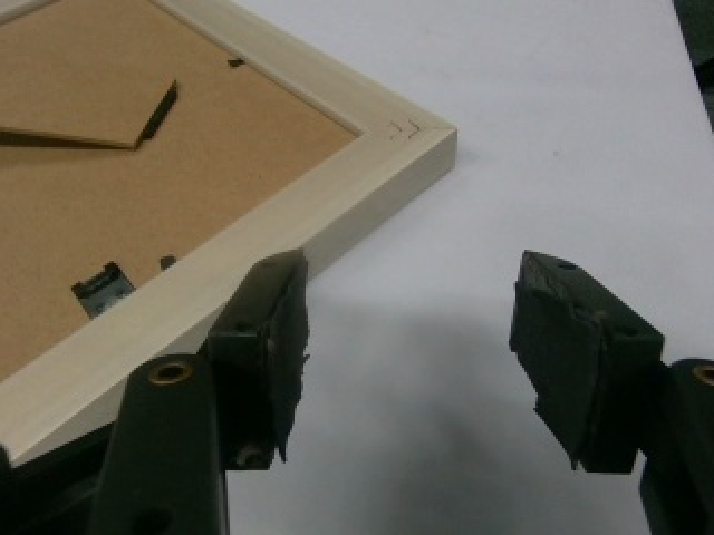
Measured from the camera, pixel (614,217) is 16.6 cm away.
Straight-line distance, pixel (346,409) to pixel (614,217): 11.2 cm.
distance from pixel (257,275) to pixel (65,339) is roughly 7.7 cm
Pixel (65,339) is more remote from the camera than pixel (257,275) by 4.2 cm.
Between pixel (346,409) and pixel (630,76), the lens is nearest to pixel (346,409).
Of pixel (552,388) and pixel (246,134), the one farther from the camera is pixel (246,134).
